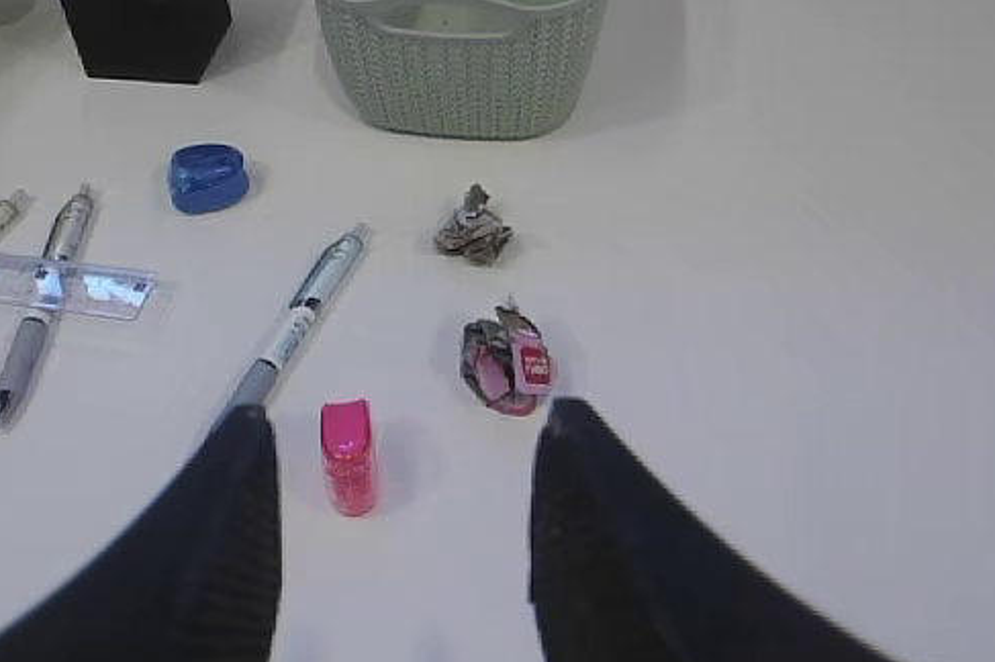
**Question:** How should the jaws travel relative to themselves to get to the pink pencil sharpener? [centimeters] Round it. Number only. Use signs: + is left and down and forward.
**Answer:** [2, 15, 21]

